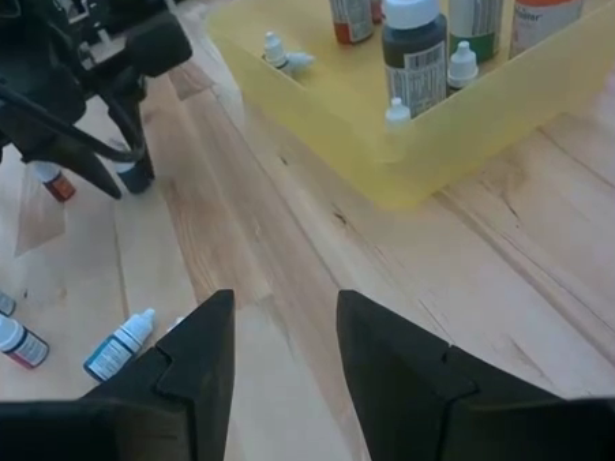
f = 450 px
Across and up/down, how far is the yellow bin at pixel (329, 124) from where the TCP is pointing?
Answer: Right: 37 millimeters, up: 23 millimeters.
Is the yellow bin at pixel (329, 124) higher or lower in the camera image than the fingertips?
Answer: Higher.
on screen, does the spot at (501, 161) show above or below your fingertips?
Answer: Above.
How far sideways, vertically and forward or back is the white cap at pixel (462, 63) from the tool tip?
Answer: Right: 118 millimeters, up: 56 millimeters, forward: 184 millimeters.
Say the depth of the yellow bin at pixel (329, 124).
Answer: Approximately 255 millimeters.
